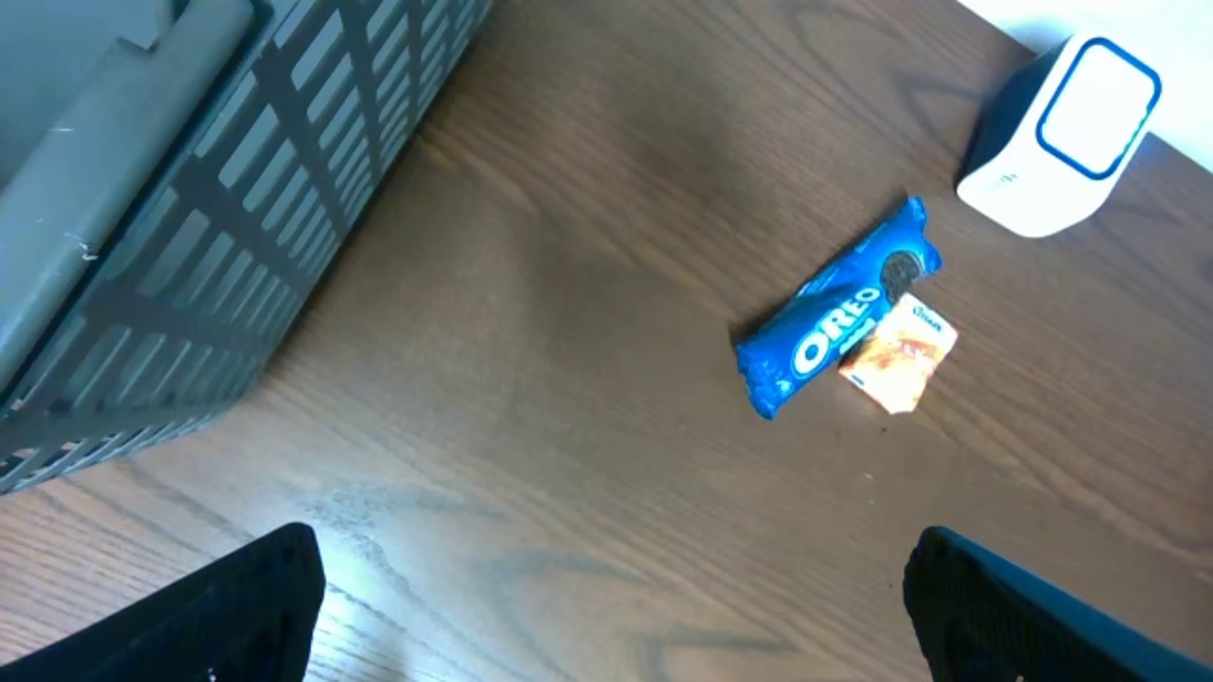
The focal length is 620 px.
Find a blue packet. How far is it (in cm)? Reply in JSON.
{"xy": [840, 304], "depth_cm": 41.1}
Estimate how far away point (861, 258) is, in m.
0.431
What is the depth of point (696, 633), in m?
0.397
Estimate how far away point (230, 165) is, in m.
0.173
